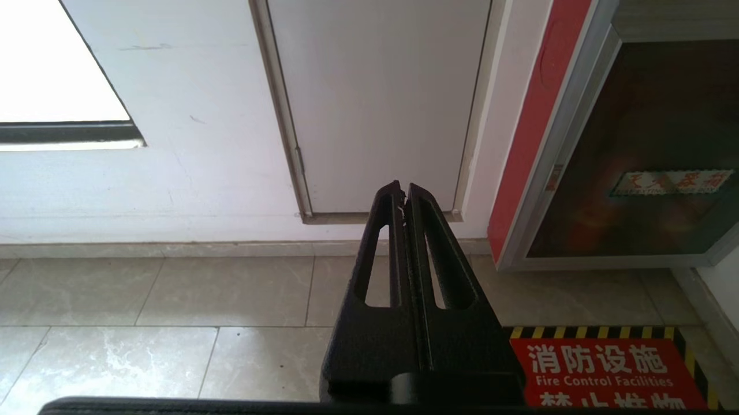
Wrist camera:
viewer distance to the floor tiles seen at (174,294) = 134.5 cm
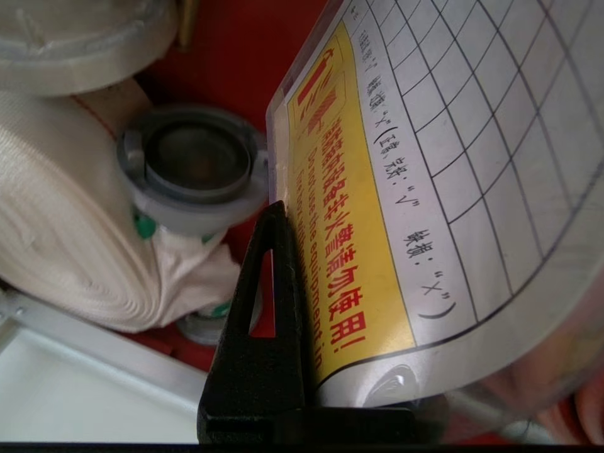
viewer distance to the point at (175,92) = 29.2 cm
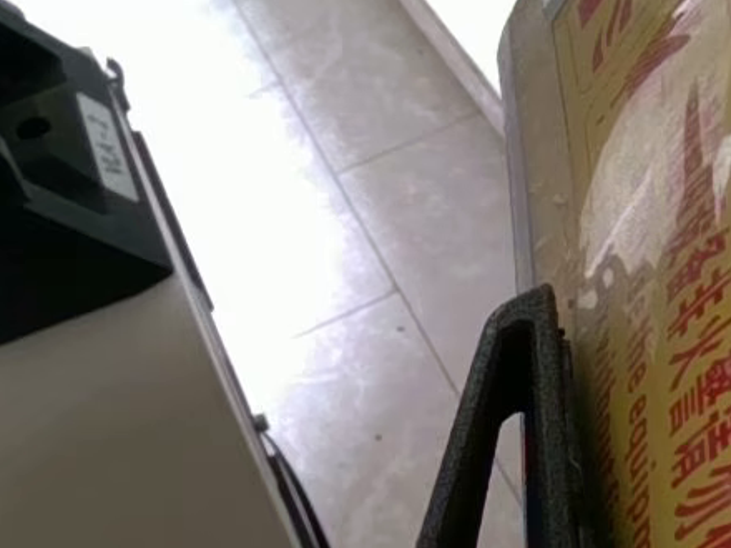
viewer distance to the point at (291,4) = 231.6 cm
